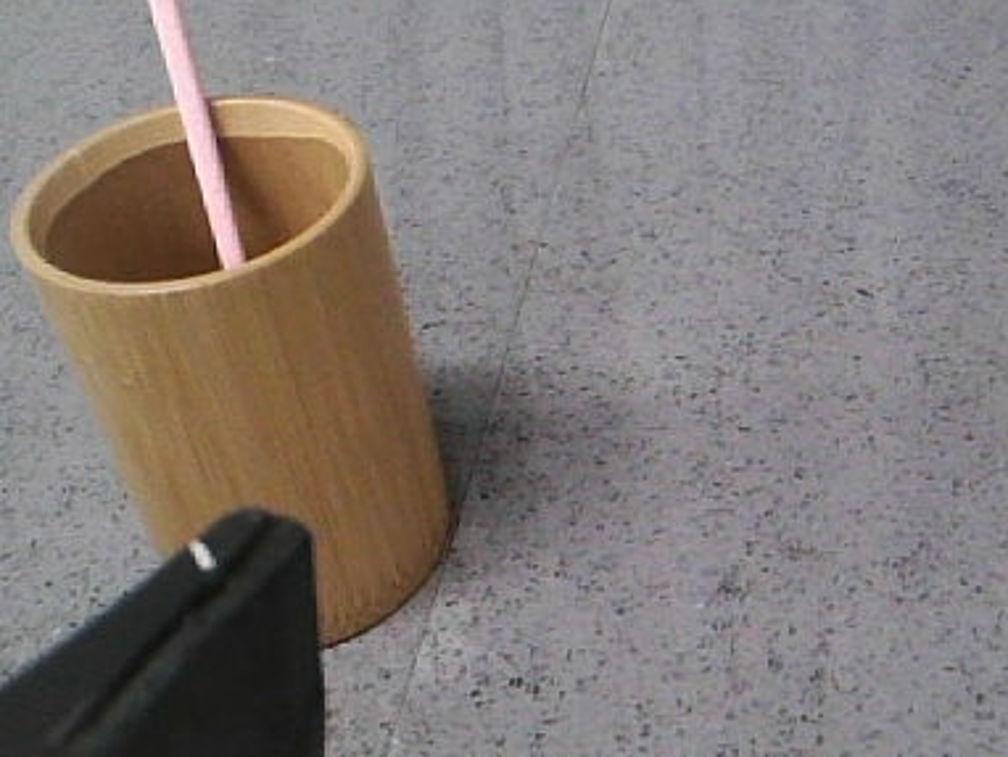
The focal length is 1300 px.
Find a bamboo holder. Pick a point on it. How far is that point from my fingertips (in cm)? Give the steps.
Where the fingertips would meet: at (700, 595), depth ≈ 11.7 cm
Bamboo holder: at (257, 386), depth ≈ 30.2 cm
Forward = object depth − fingertip depth = 30.2 − 11.7 = 18.5 cm
Right of the fingertips ≈ -9.8 cm
Down from the fingertips ≈ 0.2 cm
Total distance = √(forward² + right² + down²) = √(18.5² + (-9.8)² + 0.2²) = 20.9 cm
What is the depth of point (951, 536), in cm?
37.6
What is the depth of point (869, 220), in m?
0.496
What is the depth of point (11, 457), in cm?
42.2
